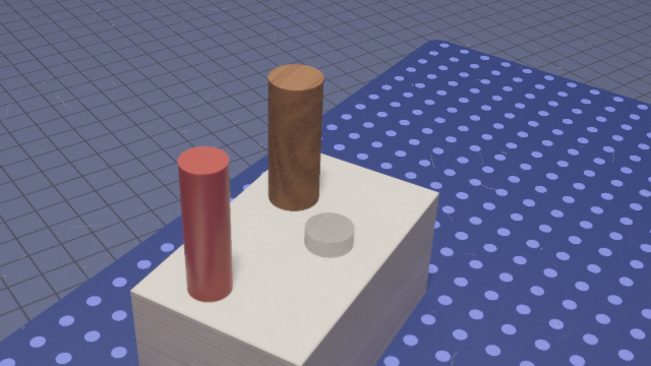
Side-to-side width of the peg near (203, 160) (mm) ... 14 mm
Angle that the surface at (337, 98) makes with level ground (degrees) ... 2°
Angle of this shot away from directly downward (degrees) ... 55°
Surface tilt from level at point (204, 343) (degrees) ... 90°
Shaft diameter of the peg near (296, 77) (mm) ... 18 mm
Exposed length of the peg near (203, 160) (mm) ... 46 mm
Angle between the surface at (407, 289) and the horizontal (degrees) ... 90°
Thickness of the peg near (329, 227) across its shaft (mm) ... 16 mm
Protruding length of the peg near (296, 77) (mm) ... 47 mm
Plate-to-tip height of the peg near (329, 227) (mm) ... 6 mm
